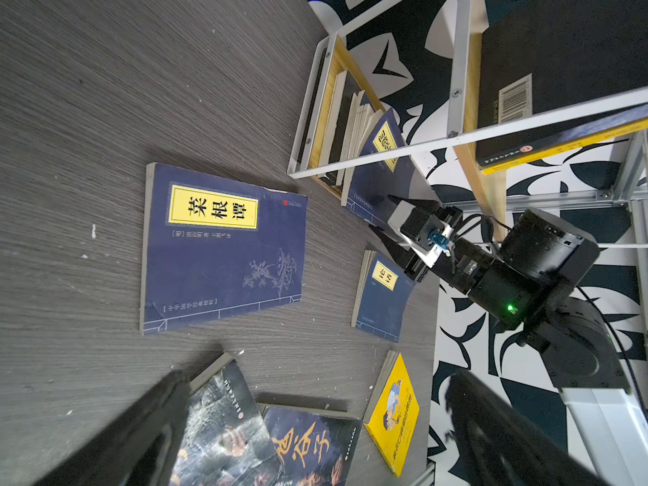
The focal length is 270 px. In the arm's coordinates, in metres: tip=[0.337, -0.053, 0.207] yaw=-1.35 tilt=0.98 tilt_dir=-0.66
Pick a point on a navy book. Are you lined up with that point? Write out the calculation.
Navy book: pixel (224, 230)
Going straight down, the gripper lands at: (130, 316)
Offset right in the image ≈ 0.074 m
Offset up in the image ≈ 0.070 m
Image right, in the arm's axes = (cos(yaw), sin(yaw)) = (cos(-1.35), sin(-1.35)) = (0.219, -0.976)
Image up, in the arm's axes = (-sin(yaw), cos(yaw)) = (0.976, 0.219)
Move = offset right × image right + offset up × image up = 0.074 × (0.219, -0.976) + 0.070 × (0.976, 0.219) = (0.085, -0.057) m
New position = tip + move = (0.337, -0.053) + (0.085, -0.057) = (0.422, -0.110) m
Length of the move = √(0.085² + (-0.057)²) = 0.102 m
Lined up (within 0.02 m)? 0.102 ≥ 0.02, so no
